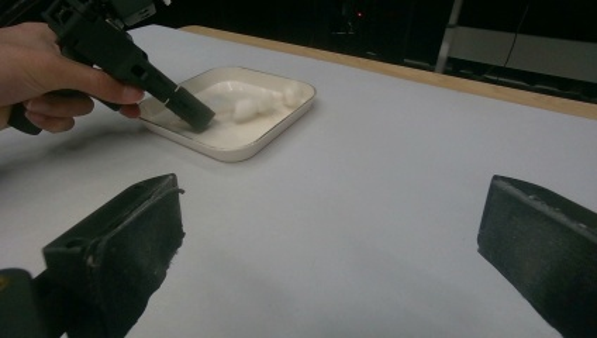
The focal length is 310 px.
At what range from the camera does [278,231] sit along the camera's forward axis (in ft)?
0.675

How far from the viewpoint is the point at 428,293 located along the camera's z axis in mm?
170

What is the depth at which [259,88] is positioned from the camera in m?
0.377

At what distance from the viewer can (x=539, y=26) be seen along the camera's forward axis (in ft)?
4.465

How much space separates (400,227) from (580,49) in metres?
1.641

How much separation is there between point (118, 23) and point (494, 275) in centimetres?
32.5

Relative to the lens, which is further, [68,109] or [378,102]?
[378,102]

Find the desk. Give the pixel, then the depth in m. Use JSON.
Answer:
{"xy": [366, 175], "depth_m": 0.249}

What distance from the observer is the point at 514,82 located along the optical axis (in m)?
1.664

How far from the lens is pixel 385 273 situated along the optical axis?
0.180 metres

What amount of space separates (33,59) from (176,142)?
0.377 ft

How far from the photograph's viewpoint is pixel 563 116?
319 millimetres

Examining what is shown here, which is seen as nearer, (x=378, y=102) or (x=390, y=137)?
(x=390, y=137)

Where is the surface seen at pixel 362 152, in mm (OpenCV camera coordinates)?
(58, -14, 273)

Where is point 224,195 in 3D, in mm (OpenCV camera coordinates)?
(-56, 20, 234)

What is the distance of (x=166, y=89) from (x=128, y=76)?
31mm

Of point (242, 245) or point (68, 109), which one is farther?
point (68, 109)

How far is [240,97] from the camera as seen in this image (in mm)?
359
